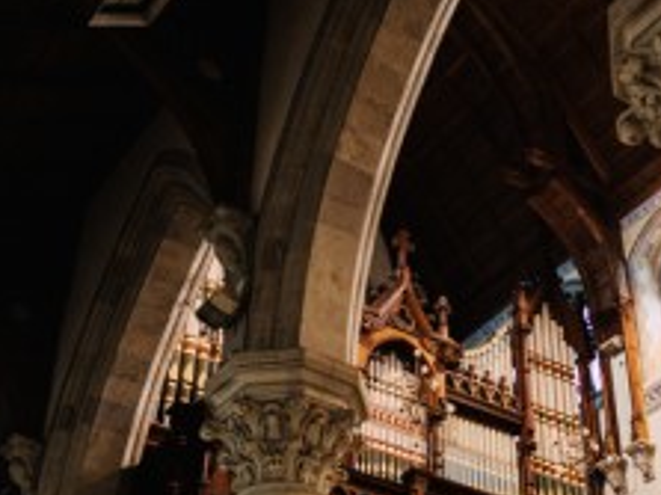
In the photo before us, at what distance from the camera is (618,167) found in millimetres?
16390

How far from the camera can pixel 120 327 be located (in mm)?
10966

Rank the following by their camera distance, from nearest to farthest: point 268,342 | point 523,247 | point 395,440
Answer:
point 268,342
point 395,440
point 523,247

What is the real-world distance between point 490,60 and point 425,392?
16.8ft

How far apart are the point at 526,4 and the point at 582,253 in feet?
11.1

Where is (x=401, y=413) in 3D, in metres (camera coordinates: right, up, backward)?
(0.75, -1.74, -12.51)

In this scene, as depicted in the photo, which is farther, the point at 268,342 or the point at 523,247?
the point at 523,247

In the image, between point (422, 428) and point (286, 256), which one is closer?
point (286, 256)

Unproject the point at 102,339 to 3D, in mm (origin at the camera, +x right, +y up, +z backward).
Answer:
(-2045, -844, -11127)

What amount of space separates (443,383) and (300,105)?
16.7ft

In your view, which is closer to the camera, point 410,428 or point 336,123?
point 336,123

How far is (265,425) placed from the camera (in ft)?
24.5

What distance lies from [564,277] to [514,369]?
317 cm

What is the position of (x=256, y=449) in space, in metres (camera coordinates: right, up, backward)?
(-0.45, -1.23, -7.36)

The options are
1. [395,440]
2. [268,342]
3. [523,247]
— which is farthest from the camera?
[523,247]

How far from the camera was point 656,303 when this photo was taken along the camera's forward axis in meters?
15.6

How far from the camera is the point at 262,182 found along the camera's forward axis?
347 inches

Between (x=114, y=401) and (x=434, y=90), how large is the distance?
7340 mm

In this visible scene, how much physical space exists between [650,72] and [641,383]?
10.6 meters

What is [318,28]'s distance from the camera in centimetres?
878

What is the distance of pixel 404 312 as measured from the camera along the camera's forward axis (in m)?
13.5

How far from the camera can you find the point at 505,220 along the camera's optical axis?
1740cm

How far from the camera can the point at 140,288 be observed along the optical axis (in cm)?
1089
